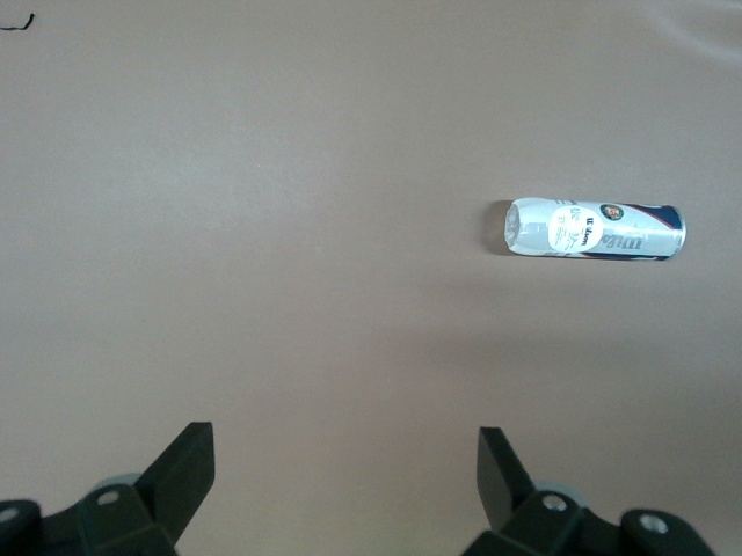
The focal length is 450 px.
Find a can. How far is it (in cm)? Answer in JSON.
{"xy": [542, 226], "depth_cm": 56.4}
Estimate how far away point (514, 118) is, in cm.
61.3
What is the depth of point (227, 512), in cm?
67.1
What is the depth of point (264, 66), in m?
0.592
